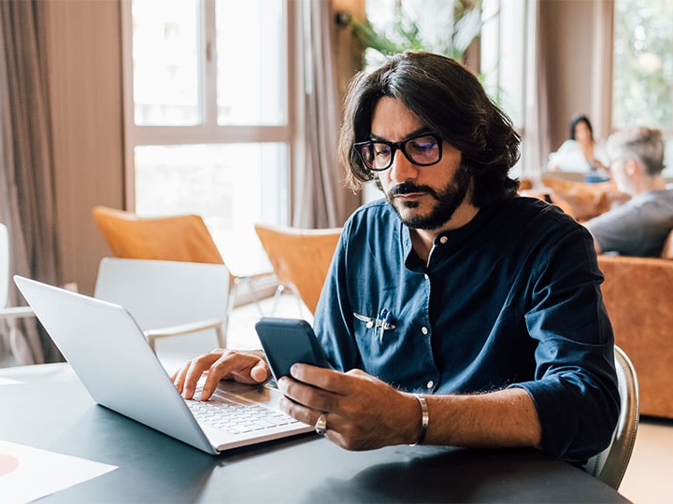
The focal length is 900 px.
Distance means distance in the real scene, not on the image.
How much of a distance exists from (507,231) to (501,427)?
1.42 ft

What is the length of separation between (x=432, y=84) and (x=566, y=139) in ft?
33.3

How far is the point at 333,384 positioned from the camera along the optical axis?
3.46 feet

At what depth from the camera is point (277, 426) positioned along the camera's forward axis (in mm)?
1242

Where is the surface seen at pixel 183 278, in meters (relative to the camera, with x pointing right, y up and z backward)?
(-0.49, -0.08, -2.88)

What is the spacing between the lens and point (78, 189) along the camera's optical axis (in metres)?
4.20

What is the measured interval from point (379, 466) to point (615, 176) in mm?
3451

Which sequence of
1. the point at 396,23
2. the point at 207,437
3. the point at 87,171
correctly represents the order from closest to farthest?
the point at 207,437
the point at 87,171
the point at 396,23

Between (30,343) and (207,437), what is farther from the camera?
(30,343)

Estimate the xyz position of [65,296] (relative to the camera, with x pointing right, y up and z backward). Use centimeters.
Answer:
(-36, -6, -120)

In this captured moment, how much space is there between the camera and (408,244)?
5.30 ft

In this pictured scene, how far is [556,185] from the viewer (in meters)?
5.40

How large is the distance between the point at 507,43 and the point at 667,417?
24.7ft

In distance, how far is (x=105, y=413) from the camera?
1.35 m

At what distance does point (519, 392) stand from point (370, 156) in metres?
0.55

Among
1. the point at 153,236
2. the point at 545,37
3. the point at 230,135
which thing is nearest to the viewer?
the point at 153,236

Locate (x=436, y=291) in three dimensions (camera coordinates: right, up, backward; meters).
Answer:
(0.17, -0.07, -1.55)

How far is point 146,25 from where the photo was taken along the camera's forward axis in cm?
500

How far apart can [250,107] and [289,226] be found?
87 centimetres

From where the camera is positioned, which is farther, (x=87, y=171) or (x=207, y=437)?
(x=87, y=171)

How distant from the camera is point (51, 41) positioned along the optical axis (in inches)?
155

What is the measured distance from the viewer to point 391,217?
1721 millimetres

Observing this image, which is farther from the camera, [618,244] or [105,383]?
[618,244]
